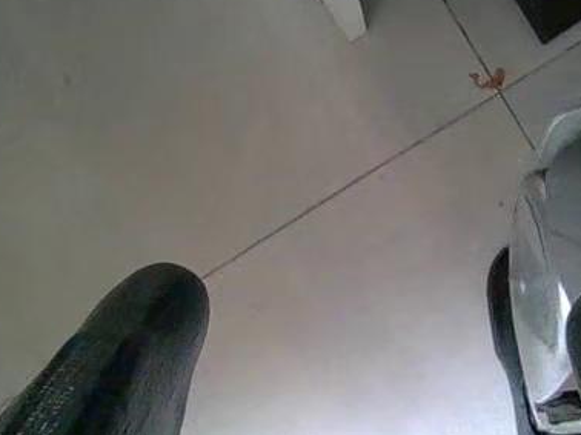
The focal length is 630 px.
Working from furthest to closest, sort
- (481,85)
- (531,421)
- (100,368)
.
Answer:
(481,85), (531,421), (100,368)

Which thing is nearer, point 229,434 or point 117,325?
point 117,325

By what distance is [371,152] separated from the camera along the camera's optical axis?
1.770 feet

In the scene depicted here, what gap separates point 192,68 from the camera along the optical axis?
1.840 ft

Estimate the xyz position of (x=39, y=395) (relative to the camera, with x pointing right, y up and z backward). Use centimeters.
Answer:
(-2.7, -1.9, -6.8)

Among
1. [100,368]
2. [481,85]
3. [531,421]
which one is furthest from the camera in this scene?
[481,85]

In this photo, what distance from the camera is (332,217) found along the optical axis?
0.543 metres

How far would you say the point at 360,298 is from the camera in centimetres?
54.1

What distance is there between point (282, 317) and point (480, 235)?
187mm

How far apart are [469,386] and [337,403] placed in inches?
4.65

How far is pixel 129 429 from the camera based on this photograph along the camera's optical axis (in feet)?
0.227

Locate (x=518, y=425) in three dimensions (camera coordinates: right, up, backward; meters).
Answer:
(0.177, -0.161, -0.458)

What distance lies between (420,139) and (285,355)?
0.224m

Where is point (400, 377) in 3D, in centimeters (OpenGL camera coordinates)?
(9.7, -14.1, -53.6)

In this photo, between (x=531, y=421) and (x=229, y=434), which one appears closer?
(x=531, y=421)

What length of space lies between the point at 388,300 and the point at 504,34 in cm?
24.6

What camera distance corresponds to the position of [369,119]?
1.769 ft

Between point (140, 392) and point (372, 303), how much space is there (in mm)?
478

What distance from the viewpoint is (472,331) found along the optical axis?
0.526 metres

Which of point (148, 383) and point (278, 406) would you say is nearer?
point (148, 383)

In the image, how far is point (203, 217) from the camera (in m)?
0.560

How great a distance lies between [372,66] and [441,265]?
0.179 metres

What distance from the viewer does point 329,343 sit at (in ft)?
1.789
